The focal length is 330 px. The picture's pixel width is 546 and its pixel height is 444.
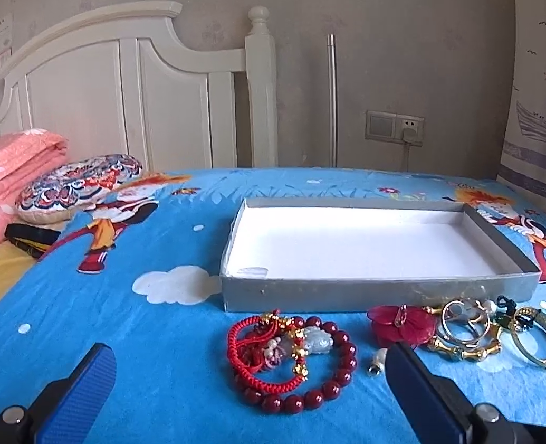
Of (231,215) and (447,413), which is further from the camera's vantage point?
(231,215)

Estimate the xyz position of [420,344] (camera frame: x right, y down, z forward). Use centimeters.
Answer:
(9.7, 7.7, 18.5)

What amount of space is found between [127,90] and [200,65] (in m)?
0.278

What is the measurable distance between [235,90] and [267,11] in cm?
26.2

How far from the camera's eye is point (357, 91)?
2.849 ft

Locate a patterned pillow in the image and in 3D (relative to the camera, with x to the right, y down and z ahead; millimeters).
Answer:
[77, 184], at (-454, -98, 664)

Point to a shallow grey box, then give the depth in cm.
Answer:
(369, 291), 22.8 cm

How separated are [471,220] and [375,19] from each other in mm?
712

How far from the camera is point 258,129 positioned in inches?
35.63

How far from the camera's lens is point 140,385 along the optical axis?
0.562ft

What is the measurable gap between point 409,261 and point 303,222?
0.419 feet

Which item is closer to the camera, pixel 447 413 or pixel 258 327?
pixel 447 413

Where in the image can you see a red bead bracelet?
[305, 398]

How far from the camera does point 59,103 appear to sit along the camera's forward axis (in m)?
1.020

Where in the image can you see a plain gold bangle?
(537,339)

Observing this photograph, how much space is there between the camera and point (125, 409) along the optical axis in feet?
0.503

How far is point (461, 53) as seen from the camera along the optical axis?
743mm

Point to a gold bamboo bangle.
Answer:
(466, 353)

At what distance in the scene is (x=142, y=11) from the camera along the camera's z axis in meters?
0.811

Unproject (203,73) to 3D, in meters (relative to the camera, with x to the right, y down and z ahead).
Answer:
(-0.198, -0.449, 0.888)

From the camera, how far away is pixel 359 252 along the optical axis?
1.047 ft

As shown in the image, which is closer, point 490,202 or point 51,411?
point 51,411
